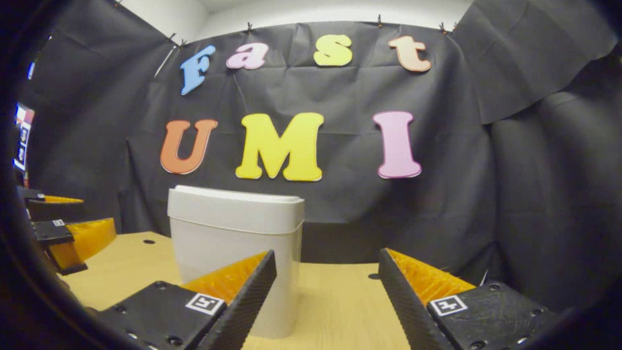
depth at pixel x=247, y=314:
90 mm
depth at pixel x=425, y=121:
736 mm
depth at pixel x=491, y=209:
630 mm
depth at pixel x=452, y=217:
683 mm
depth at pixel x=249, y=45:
972 mm
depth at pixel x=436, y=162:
724 mm
